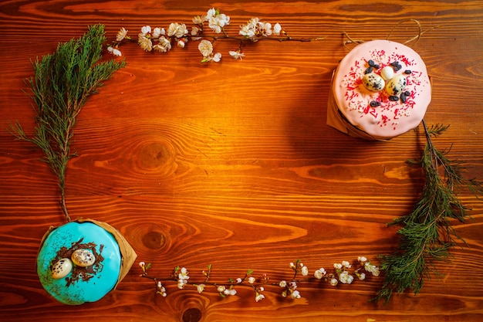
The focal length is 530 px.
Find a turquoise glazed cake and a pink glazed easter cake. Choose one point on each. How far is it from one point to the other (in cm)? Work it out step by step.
Turquoise glazed cake: pixel (79, 262), depth ≈ 66.5 cm
Pink glazed easter cake: pixel (379, 90), depth ≈ 69.1 cm
Gap across the image ≈ 44.5 cm
Depth gap = 69.1 - 66.5 = 2.6 cm
Total distance = sqrt(gap across the image^2 + depth gap^2) = sqrt(44.5^2 + 2.6^2) = 44.6 cm
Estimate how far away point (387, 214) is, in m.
0.789
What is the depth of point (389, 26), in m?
0.798
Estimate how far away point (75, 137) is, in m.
0.805
